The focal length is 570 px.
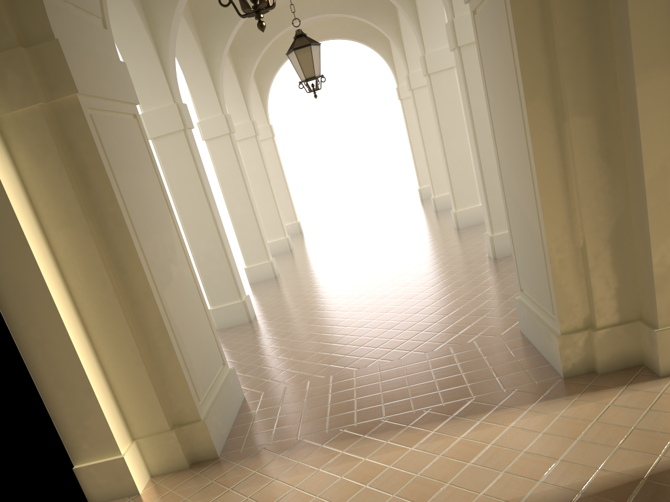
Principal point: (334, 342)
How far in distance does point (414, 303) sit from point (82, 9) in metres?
5.78

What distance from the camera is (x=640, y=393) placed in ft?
16.0

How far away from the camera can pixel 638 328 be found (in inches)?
205

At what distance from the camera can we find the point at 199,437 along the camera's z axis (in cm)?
580

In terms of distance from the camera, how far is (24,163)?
16.1 ft

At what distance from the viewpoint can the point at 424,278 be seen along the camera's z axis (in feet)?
34.1

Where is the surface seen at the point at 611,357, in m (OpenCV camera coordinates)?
(2.56, 0.14, 5.31)

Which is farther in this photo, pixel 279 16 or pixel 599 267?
pixel 279 16

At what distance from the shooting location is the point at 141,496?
5530 mm

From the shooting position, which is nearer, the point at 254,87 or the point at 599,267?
the point at 599,267

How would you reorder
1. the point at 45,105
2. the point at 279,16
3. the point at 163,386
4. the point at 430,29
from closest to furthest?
1. the point at 45,105
2. the point at 163,386
3. the point at 430,29
4. the point at 279,16

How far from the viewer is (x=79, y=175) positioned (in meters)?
5.04

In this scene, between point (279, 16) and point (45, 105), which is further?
point (279, 16)

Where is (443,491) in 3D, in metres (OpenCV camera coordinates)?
(0.82, 1.13, 4.33)

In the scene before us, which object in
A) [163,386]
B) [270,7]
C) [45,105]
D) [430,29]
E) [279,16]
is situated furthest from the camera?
[279,16]

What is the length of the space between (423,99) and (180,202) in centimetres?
946

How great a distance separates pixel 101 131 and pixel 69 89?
0.43 m

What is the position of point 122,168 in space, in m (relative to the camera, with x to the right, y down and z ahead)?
(-2.00, -1.63, 5.37)

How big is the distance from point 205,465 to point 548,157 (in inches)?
169

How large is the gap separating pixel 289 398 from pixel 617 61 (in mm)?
4618

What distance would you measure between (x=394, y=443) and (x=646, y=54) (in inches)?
144

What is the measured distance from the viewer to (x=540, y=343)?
6037mm

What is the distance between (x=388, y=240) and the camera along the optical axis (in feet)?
49.8
